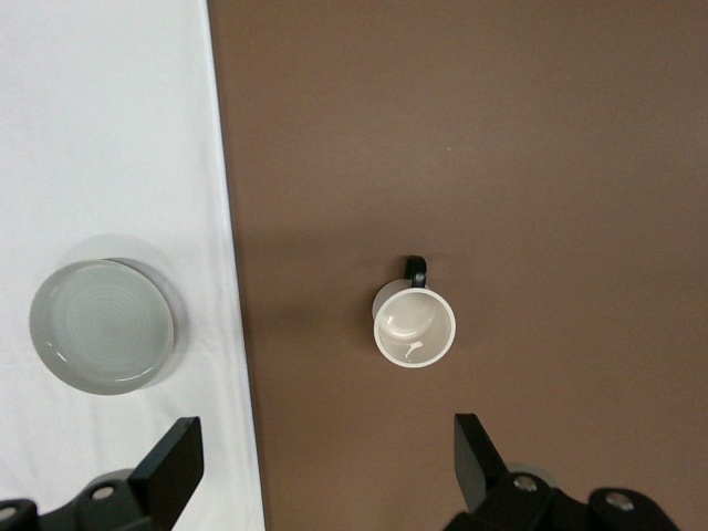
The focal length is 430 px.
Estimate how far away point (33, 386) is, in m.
0.587
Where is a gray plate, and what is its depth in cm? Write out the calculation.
Location: (102, 329)
Opposite edges: (30, 327), (173, 327)
Span in pixels = 173 − 30 = 143 px
Actual span ≈ 18.3 cm
Distance from the camera = focal length × actual span / span in pixels = 430 × 18.3 / 143 = 55.0 cm
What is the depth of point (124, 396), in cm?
59.2
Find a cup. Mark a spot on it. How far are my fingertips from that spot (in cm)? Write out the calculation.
Where the fingertips would meet: pixel (328, 423), depth ≈ 16.4 cm
Cup: pixel (414, 320), depth ≈ 57.9 cm
Ahead = object depth − fingertip depth = 57.9 − 16.4 = 41.5 cm
Right of the fingertips ≈ 8.8 cm
Down from the fingertips ≈ 1.2 cm
Total distance = √(ahead² + right² + down²) = √(41.5² + 8.8² + 1.2²) = 42.4 cm
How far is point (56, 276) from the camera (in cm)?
54.5
